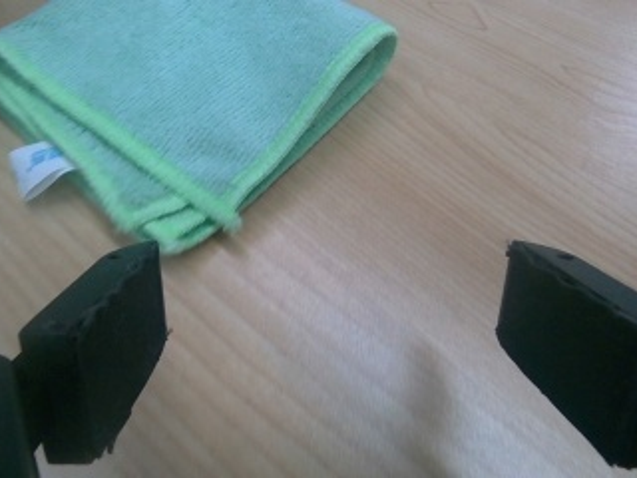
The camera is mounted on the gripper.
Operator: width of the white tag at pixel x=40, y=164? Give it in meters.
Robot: 0.019 m
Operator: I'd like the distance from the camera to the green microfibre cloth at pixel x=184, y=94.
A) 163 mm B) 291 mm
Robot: A)
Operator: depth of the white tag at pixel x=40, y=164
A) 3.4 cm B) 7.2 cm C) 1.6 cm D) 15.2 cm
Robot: D)
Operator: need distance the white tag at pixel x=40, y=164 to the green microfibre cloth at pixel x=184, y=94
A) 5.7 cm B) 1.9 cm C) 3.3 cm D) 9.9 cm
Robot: A)
